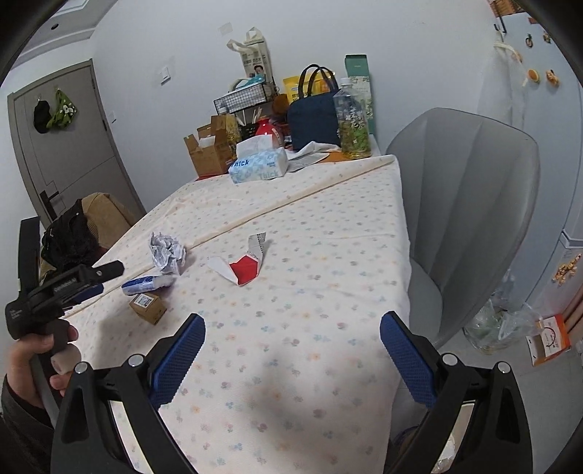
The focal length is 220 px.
the small brown cardboard box located at (x=148, y=308) camera depth: 23.6 centimeters
the crumpled printed paper located at (x=167, y=251) rearward offset from the blue tissue pack located at (x=148, y=283): 5.3 centimeters
the blue tissue pack located at (x=148, y=283)–the torn red-and-white carton located at (x=241, y=264) distance: 13.7 centimeters
farther one between the surface at (x=239, y=276) and the grey chair located at (x=470, y=203): The grey chair located at (x=470, y=203)
the surface at (x=452, y=114) distance from viewpoint: 39.4 centimeters
camera depth of the torn red-and-white carton located at (x=241, y=264): 30.2 centimeters
the surface at (x=330, y=156)/the surface at (x=221, y=208) closer to camera: The surface at (x=221, y=208)
camera range to the surface at (x=434, y=233): 52.6 centimeters
